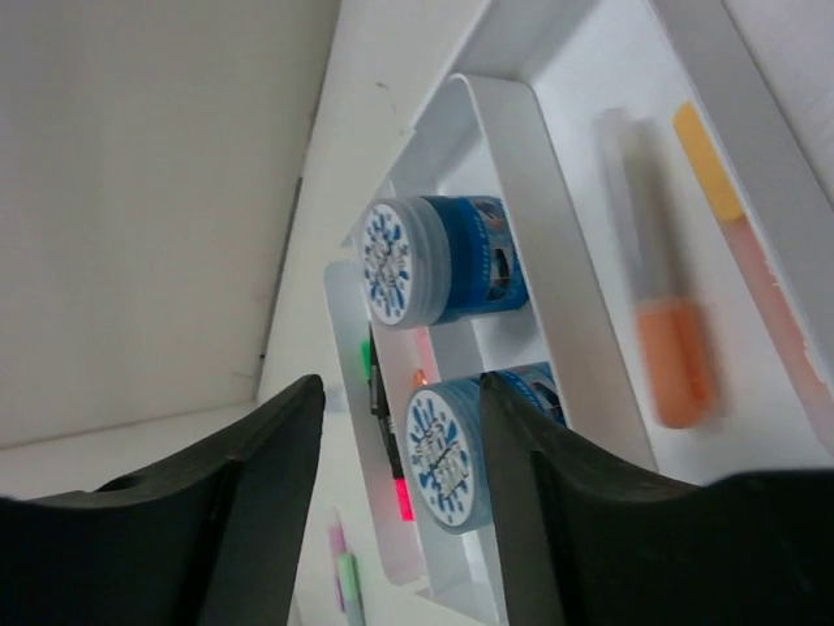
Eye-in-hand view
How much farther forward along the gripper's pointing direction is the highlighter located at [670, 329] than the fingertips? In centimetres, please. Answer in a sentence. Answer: Ignoring sideways offset, the highlighter located at [670, 329] is ahead of the fingertips along the gripper's axis by 3.6 centimeters.
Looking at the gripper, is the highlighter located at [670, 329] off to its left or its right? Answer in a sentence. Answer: To reach the highlighter located at [670, 329], the hand has to go right.
